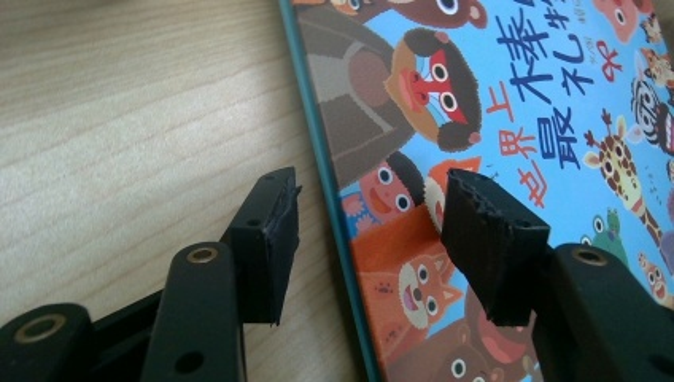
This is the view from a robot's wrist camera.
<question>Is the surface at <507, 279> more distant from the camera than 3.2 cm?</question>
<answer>Yes</answer>
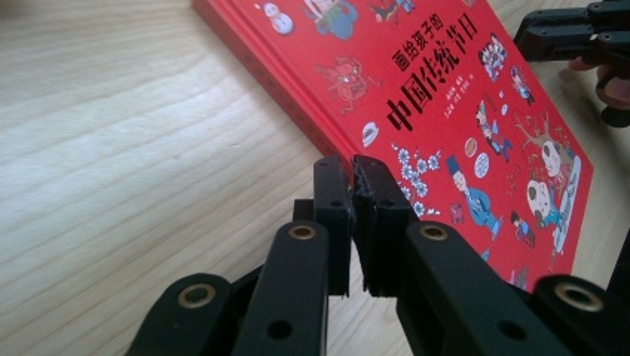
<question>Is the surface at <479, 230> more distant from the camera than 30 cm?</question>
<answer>No</answer>
